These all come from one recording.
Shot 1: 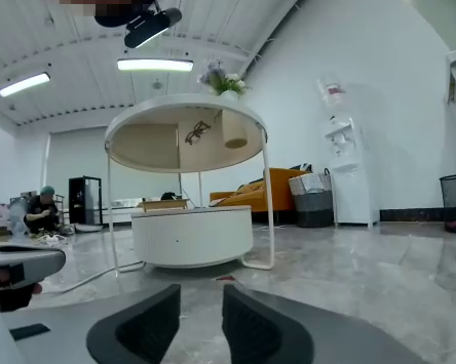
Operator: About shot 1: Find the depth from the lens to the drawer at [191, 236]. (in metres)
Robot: around 0.359 meters
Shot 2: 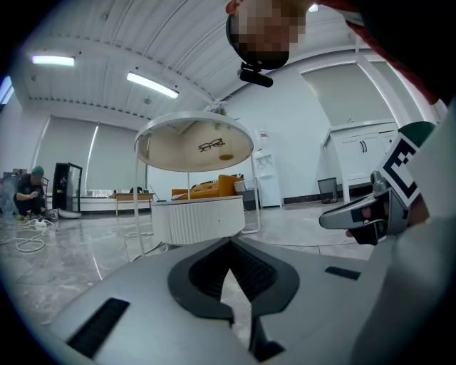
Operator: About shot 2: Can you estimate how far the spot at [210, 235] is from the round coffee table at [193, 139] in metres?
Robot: around 0.367 meters
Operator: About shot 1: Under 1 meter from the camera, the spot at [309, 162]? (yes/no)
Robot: no
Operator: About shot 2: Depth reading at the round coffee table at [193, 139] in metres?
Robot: around 0.408 meters
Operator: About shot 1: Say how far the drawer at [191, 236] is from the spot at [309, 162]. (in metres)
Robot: around 1.779 meters
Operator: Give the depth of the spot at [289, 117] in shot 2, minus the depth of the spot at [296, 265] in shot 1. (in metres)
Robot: 1.109 meters
